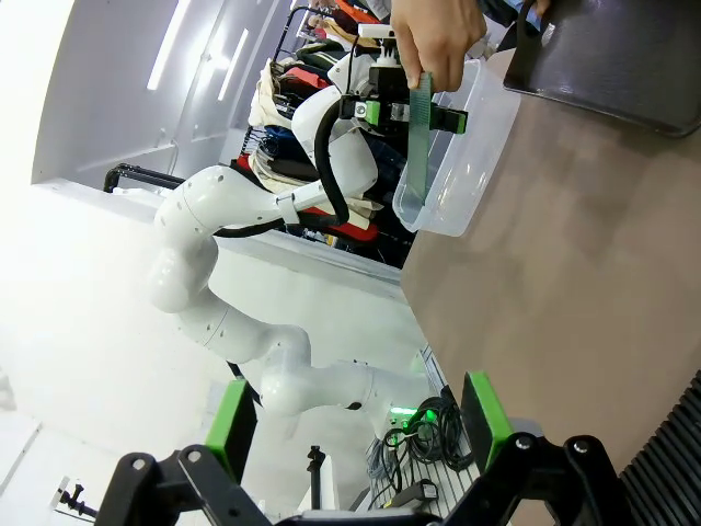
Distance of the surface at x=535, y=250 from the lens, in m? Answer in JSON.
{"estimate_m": 0.490}
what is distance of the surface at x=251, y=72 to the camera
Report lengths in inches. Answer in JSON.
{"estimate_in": 223.6}
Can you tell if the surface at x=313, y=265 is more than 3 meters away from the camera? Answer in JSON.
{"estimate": false}
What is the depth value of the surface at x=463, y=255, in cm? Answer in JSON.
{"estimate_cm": 68.8}
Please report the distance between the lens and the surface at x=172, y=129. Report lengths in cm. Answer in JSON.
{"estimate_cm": 369.9}
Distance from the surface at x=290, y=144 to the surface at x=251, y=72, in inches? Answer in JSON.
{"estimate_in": 188.4}
